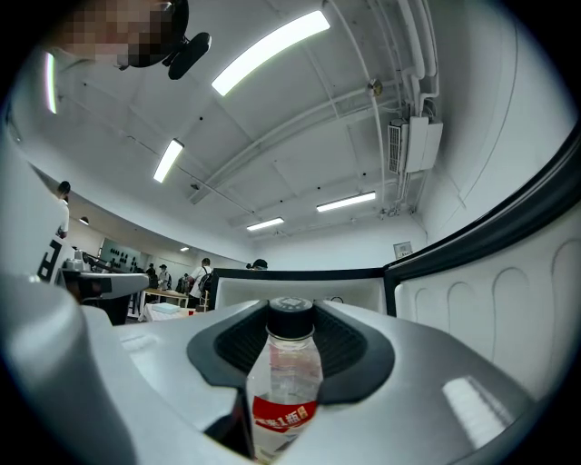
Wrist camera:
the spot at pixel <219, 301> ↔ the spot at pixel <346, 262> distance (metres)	3.9
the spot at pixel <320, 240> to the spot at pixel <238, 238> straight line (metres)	3.0
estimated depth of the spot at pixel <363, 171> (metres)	2.6
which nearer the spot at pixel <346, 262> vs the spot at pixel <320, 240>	spot at pixel <346, 262>
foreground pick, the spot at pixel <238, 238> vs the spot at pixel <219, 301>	spot at pixel <219, 301>
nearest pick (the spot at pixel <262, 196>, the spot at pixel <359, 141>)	spot at pixel <359, 141>
